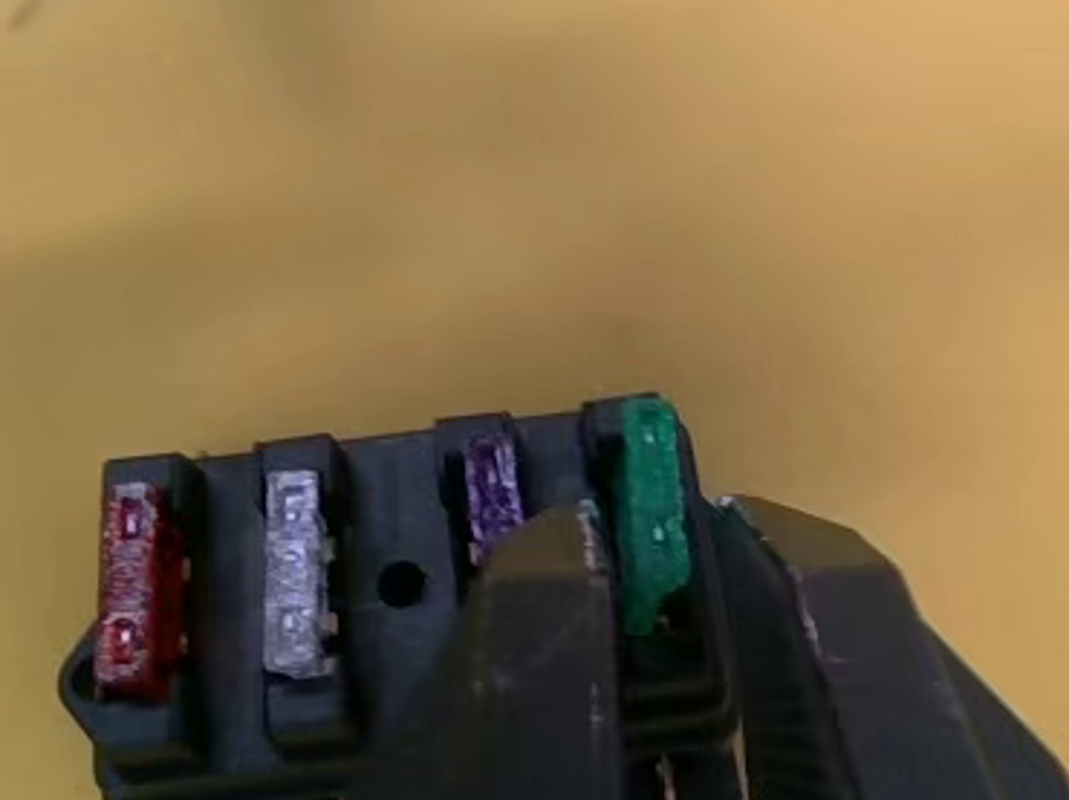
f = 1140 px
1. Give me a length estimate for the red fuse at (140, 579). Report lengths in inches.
approximately 0.8 in
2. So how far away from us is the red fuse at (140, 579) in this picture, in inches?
approximately 4.2 in
